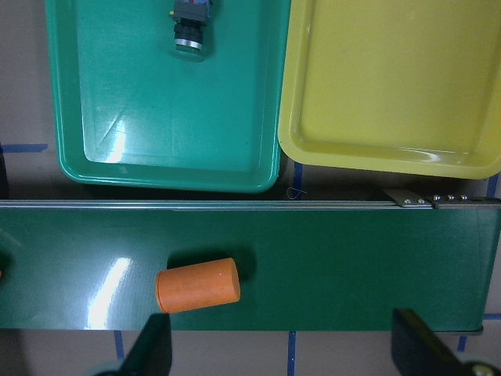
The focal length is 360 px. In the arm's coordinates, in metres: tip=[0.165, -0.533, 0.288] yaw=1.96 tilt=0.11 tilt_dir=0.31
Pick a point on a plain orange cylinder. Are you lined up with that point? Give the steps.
Plain orange cylinder: at (209, 283)
Where the gripper would land: (266, 189)
Offset right in the image ≈ -0.060 m
Offset up in the image ≈ -0.081 m
Image right, in the arm's axes = (cos(yaw), sin(yaw)) = (cos(1.96), sin(1.96)) = (-0.379, 0.925)
Image up, in the arm's axes = (-sin(yaw), cos(yaw)) = (-0.925, -0.379)
Move = offset right × image right + offset up × image up = -0.060 × (-0.379, 0.925) + (-0.081) × (-0.925, -0.379) = (0.098, -0.025) m
Goal = tip + move = (0.165, -0.533) + (0.098, -0.025) = (0.263, -0.558) m
Distance to move = √(0.098² + (-0.025)²) = 0.101 m
Lined up (within 0.02 m)? 0.101 ≥ 0.02, so no
